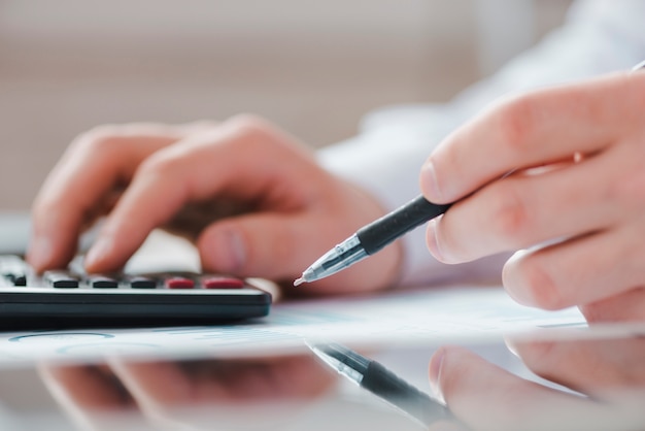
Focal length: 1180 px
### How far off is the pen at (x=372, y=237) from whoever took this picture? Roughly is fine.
about 34 cm

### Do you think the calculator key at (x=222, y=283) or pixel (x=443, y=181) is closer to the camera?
pixel (x=443, y=181)

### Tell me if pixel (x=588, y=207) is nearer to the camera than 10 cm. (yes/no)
no

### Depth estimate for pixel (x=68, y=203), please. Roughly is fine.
about 50 cm

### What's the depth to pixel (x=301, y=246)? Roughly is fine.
about 48 cm

